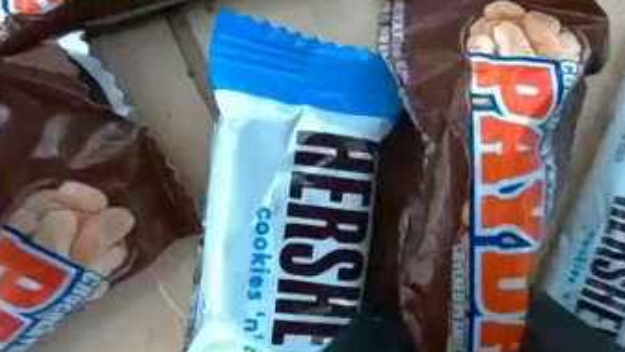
Looking at this photo, what's the depth of the brown PayDay bar at (495, 183)? Round it. Reply in plain English. About 3 in from the camera.
what depth is the spot at (73, 84) at
Round it. Reply in plain English. 4 in or so.
Give the depth of the spot at (616, 261) relative to the camera. Round it. Reply in plain English. Depth: 4 in.
Given 10 in, is the spot at (341, 300) nearer the camera than that? Reply YES or NO. YES
Tell me the distance between the camera and the spot at (207, 25). Round it. Reply in plain English. 4 in from the camera.
Checking: how far is the spot at (36, 94) from my camera right now? Round it. Reply in plain English. Estimated at 4 in.
